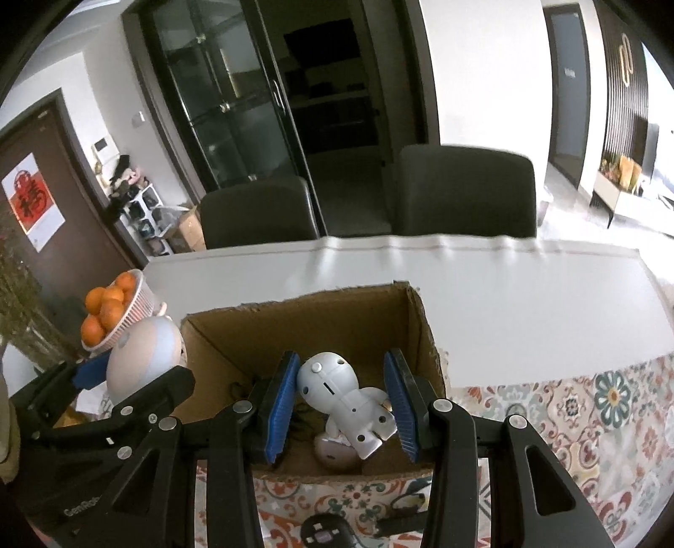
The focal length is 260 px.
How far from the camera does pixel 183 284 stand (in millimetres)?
556

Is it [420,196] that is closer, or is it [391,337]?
[391,337]

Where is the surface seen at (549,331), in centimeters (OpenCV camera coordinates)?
(30.8, 6.0, 28.8)

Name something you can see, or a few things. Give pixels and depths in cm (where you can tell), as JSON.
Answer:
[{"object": "white robot figurine", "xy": [346, 398], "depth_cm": 10.9}, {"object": "patterned cloth", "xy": [590, 413]}]

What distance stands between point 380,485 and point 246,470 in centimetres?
25.0

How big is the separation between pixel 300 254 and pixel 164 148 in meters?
1.51

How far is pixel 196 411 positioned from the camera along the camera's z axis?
221 millimetres

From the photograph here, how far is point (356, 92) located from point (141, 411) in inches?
117.70

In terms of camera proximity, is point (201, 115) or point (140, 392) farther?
point (201, 115)

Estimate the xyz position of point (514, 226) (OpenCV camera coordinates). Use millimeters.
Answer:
(434, -159, 532)

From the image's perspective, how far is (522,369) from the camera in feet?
0.88

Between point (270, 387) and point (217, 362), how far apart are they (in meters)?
0.23

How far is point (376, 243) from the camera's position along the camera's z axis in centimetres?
49.3

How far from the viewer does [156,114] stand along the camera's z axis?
100.9 cm

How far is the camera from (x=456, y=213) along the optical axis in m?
0.58

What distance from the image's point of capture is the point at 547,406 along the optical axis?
224 mm

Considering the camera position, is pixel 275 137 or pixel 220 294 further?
pixel 275 137

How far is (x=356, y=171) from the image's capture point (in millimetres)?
2414
